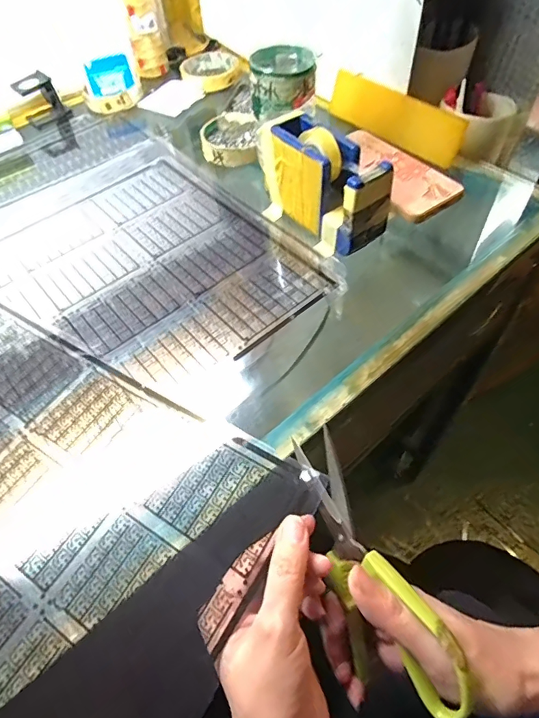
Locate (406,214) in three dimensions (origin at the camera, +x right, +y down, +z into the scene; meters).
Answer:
(0.140, -0.147, 0.455)

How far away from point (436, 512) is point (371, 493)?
0.165 metres

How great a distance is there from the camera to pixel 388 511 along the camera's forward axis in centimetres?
107.5

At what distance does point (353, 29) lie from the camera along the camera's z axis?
0.532 m

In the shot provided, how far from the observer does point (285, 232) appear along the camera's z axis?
45.4cm

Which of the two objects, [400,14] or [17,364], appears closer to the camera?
[17,364]

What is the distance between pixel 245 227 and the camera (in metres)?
0.462

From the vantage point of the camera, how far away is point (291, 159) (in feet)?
1.356

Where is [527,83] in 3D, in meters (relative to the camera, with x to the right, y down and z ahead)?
(0.294, -0.315, 0.511)

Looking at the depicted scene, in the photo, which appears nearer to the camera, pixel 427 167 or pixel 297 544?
pixel 297 544

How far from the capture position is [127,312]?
402mm

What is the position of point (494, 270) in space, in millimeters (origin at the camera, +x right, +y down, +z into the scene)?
(214, -84, 424)

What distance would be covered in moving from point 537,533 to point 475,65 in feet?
3.246

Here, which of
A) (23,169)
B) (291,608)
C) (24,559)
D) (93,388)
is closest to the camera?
(291,608)

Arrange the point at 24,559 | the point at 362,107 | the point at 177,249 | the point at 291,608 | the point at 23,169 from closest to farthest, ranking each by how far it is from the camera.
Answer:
the point at 291,608, the point at 24,559, the point at 177,249, the point at 362,107, the point at 23,169

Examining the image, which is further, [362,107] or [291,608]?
[362,107]

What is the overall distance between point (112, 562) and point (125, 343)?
175 mm

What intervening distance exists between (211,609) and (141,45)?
752 millimetres

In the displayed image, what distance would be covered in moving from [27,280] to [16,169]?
367mm

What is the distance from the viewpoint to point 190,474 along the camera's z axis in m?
0.304

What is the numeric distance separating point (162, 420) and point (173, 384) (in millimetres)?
32

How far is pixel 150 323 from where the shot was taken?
15.49 inches

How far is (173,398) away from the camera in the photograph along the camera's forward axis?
0.341 metres
